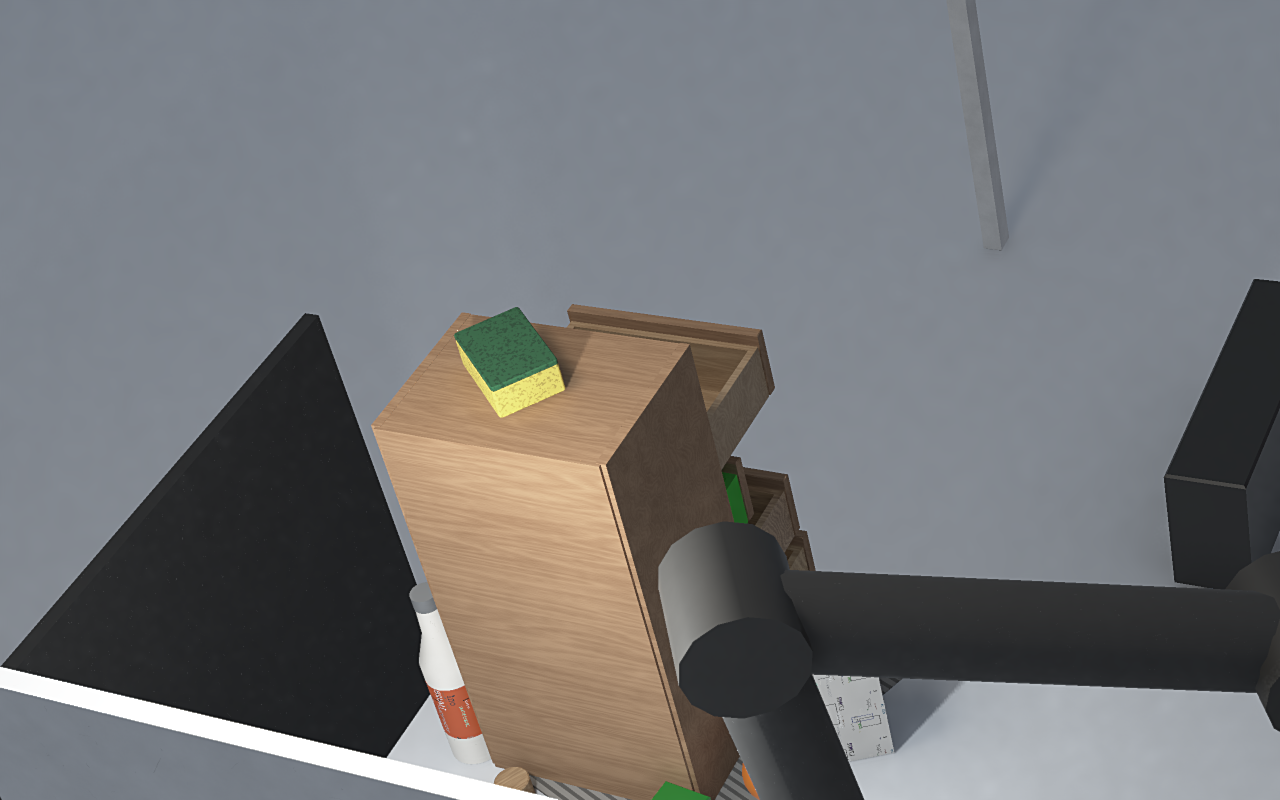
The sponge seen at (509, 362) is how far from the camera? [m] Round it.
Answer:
2.3 m
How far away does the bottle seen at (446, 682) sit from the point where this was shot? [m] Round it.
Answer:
2.6 m
